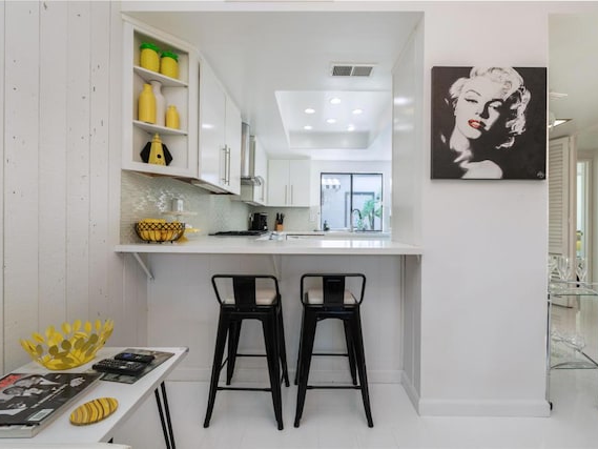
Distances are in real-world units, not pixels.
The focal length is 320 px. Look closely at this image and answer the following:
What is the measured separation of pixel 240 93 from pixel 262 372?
232 cm

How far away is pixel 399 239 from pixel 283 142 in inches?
114

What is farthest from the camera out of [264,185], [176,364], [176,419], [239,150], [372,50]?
[264,185]

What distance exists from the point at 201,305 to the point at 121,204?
803 millimetres

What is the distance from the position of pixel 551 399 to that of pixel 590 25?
2.29m

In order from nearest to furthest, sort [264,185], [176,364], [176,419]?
[176,364] < [176,419] < [264,185]

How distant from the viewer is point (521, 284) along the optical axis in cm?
177

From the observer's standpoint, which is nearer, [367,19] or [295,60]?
[367,19]

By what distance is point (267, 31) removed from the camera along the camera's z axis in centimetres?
193

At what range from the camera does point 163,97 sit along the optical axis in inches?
83.2

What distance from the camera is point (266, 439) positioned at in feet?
5.23

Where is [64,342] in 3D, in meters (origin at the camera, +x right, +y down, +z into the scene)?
(-0.78, 0.39, 1.08)

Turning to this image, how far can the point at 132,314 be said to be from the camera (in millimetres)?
1975

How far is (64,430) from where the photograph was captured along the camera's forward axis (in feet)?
2.65

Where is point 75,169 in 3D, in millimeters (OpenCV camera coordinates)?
(-1019, -249, 1482)

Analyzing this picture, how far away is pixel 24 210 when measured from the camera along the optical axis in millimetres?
1212

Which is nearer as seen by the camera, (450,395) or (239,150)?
(450,395)

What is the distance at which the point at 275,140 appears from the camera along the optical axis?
4498 millimetres

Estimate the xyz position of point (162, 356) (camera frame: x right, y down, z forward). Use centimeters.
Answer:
(-51, 49, 120)

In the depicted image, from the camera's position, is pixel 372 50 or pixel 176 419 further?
pixel 372 50

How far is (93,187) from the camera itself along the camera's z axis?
161 centimetres

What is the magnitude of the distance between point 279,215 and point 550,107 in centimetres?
416

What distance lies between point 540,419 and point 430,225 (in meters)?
1.23
